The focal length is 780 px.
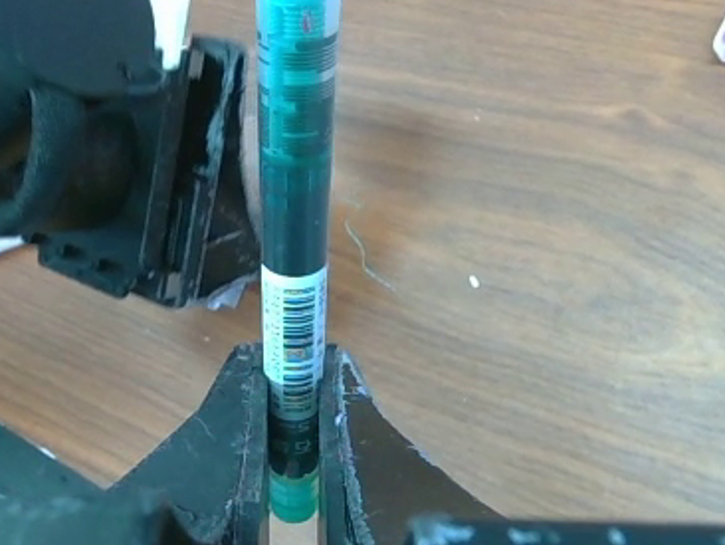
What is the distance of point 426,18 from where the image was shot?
0.386m

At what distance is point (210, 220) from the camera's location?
0.953 ft

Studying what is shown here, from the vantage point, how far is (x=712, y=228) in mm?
325

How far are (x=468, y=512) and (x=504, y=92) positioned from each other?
312 mm

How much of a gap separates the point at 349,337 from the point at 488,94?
5.11 inches

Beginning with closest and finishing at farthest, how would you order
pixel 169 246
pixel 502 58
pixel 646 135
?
pixel 169 246, pixel 646 135, pixel 502 58

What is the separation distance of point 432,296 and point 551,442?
0.080 metres

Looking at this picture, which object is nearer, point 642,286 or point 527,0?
point 642,286

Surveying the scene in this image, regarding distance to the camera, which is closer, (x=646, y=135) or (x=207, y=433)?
(x=207, y=433)

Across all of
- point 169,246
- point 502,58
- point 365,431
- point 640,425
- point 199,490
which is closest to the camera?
point 199,490

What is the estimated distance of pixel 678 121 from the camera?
1.113 feet

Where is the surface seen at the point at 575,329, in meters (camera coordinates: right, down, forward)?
(0.088, 0.024, 0.330)

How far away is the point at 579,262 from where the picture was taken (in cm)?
33.7

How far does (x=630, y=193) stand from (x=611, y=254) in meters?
0.028

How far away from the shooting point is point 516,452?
0.325m

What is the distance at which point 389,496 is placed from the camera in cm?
8.0

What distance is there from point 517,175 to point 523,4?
0.085 m

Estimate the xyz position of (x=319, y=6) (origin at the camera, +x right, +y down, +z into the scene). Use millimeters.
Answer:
(-5, -30, 89)

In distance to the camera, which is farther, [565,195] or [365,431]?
[565,195]

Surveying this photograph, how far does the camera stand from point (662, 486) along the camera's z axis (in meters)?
0.307

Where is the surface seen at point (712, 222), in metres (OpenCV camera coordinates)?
(0.141, -0.020, 0.325)

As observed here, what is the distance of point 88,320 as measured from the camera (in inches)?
15.81

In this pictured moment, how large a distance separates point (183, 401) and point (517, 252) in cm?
17.2
